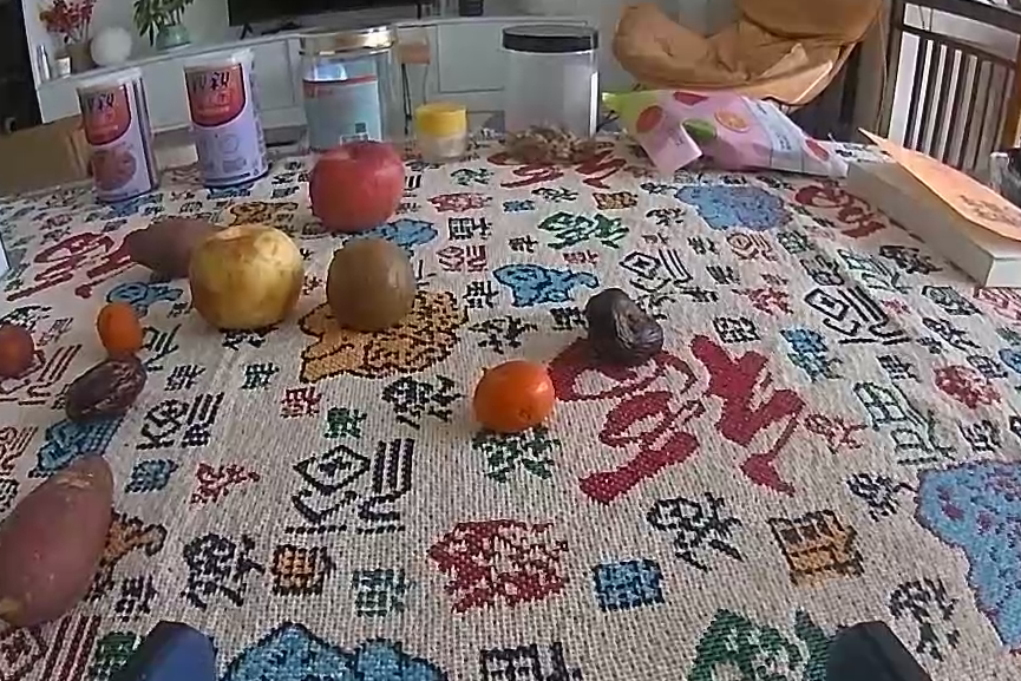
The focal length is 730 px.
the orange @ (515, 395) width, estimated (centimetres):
4
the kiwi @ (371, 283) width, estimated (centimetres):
5
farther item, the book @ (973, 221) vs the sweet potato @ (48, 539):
book
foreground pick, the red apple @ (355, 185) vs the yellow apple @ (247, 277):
yellow apple
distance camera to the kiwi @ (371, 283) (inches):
14
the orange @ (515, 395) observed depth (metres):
0.29
